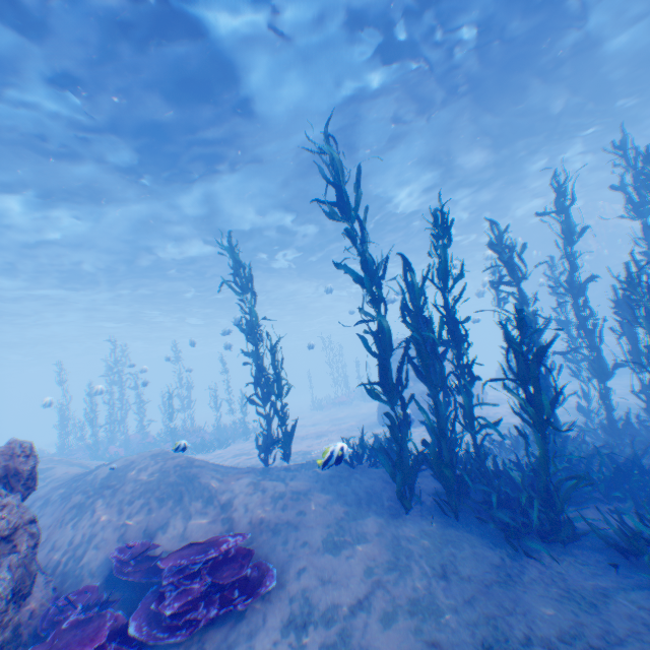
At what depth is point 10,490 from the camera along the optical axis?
4.61m

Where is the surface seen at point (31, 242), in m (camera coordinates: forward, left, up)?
(17.61, 15.88, 4.48)

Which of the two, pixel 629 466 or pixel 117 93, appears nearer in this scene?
pixel 629 466

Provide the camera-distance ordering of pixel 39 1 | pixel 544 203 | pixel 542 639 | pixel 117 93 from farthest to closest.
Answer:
pixel 544 203 > pixel 117 93 > pixel 39 1 > pixel 542 639

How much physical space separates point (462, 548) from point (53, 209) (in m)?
20.0

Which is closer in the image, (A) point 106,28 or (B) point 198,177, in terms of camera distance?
(A) point 106,28

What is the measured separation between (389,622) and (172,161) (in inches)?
614

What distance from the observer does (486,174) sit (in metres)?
18.1

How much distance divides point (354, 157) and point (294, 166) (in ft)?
9.25

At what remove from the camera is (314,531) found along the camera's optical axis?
5.54m

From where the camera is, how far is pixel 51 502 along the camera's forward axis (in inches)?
279

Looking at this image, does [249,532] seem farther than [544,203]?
No

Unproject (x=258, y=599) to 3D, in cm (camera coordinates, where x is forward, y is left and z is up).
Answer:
(456, 93, -385)

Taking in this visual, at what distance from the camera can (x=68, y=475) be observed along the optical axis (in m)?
8.63

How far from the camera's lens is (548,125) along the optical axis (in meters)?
14.8

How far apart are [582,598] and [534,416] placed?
2.20 metres

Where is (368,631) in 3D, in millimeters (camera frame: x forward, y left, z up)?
(3861, -513, -3638)

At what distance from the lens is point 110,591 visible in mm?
5027

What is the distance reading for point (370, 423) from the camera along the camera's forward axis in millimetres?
19172

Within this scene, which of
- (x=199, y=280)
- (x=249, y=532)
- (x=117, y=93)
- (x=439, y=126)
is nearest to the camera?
(x=249, y=532)

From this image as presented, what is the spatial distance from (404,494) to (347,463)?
1.88 meters

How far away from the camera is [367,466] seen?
25.5 ft

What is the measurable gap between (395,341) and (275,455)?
10233mm
